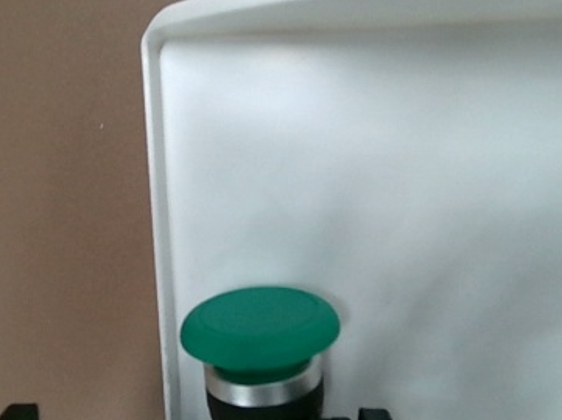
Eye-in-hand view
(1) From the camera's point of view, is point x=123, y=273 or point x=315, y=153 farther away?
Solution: Point x=123, y=273.
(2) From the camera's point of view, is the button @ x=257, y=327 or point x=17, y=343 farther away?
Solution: Point x=17, y=343.
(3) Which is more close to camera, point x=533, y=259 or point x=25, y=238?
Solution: Point x=533, y=259.
